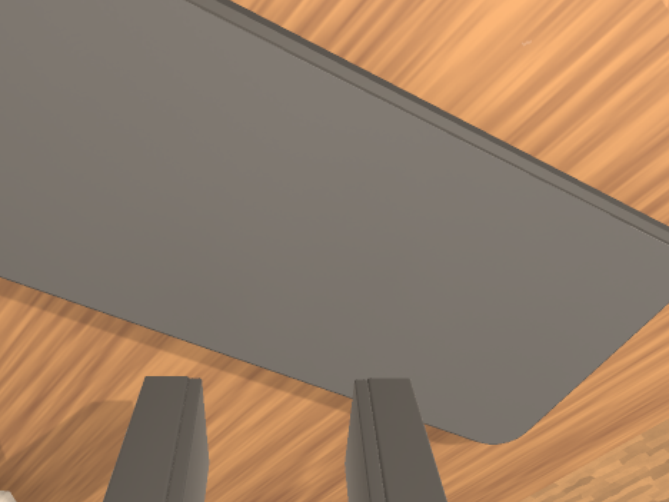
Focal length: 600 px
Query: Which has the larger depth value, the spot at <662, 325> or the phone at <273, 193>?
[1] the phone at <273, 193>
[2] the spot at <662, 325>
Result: 2
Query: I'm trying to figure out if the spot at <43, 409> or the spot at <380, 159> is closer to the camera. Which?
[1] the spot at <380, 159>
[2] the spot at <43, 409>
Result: 1
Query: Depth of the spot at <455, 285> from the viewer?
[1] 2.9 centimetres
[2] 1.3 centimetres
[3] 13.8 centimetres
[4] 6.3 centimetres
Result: 3
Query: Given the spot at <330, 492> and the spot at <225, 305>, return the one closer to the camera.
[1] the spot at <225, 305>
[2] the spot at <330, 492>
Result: 1
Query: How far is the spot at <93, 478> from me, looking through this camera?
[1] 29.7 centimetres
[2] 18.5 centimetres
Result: 2
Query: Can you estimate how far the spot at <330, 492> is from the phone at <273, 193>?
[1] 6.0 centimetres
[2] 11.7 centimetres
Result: 2
